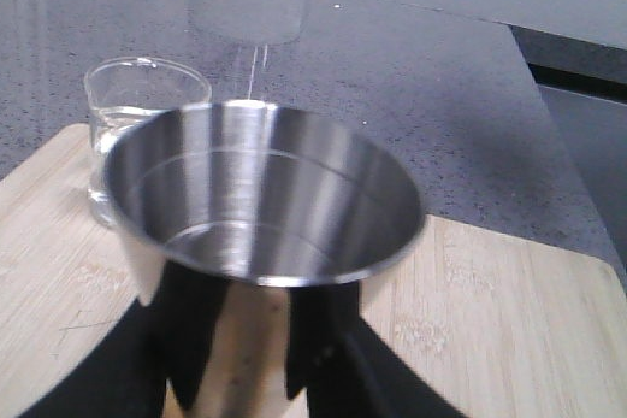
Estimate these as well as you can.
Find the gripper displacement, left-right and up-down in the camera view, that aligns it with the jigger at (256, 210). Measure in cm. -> right: 0.3 centimeters / up: 2.3 centimeters
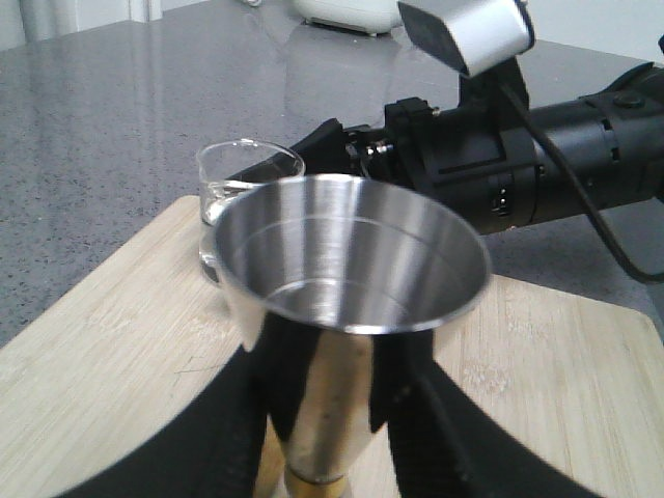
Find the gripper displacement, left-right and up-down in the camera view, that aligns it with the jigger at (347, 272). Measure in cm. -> right: 0.4 centimeters / up: 2.2 centimeters
